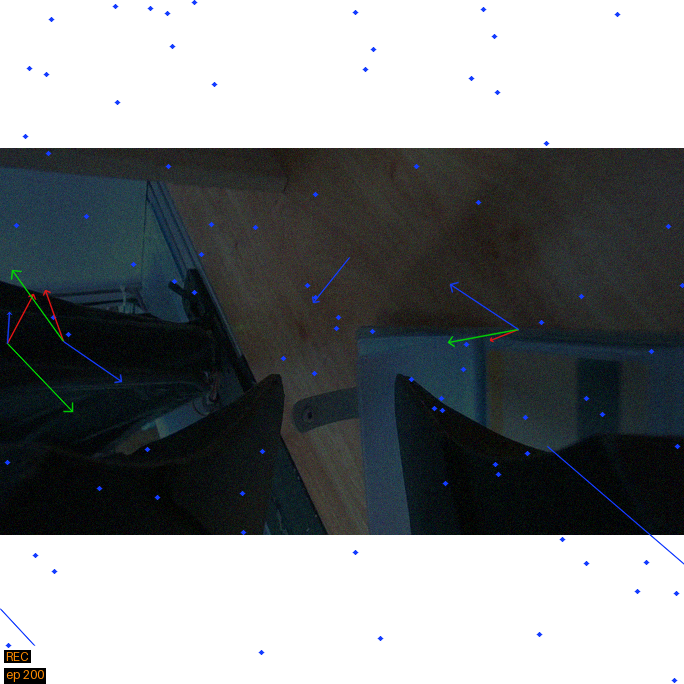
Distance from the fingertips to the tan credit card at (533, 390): 3 inches.
